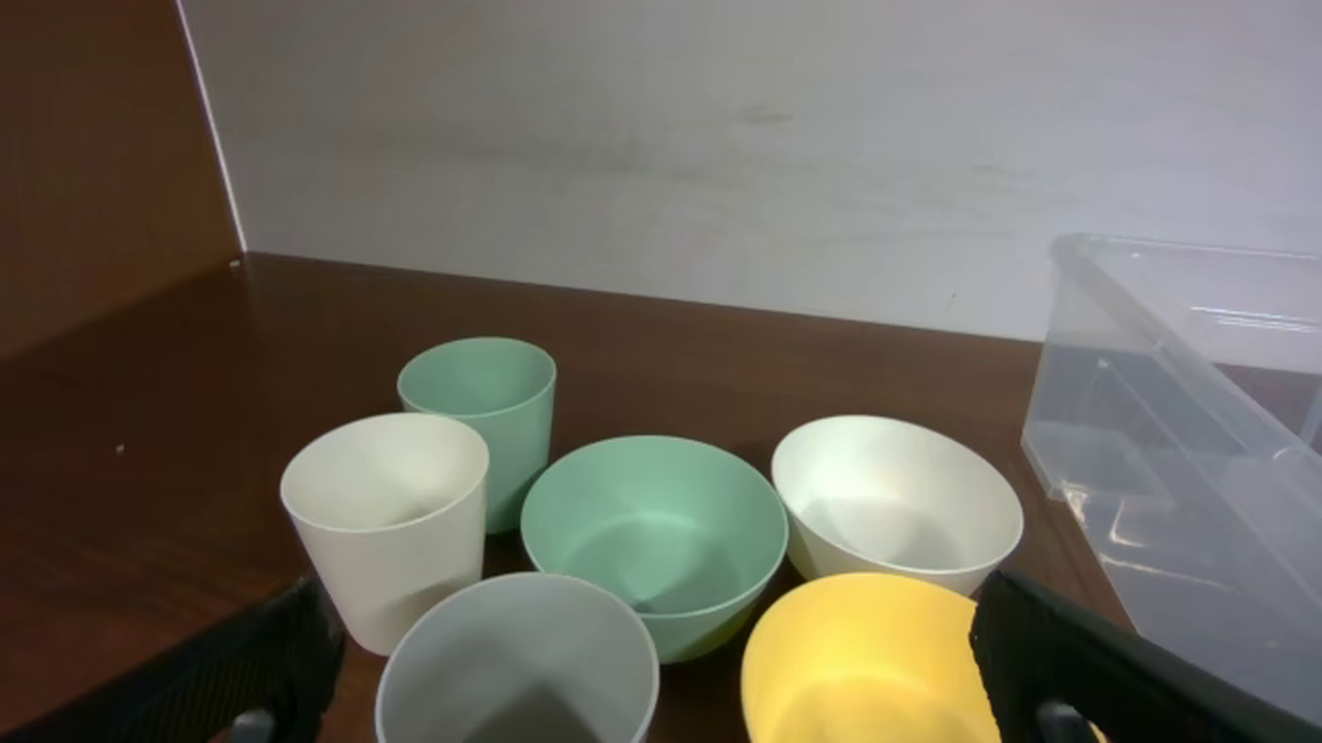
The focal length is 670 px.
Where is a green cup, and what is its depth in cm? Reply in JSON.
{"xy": [480, 380], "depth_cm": 37.1}
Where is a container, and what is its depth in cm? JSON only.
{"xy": [1172, 440], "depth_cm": 28.3}
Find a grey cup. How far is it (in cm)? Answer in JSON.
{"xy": [521, 663], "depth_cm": 22.7}
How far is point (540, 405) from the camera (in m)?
0.33
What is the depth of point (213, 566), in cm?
32.8
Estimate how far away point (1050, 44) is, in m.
0.49
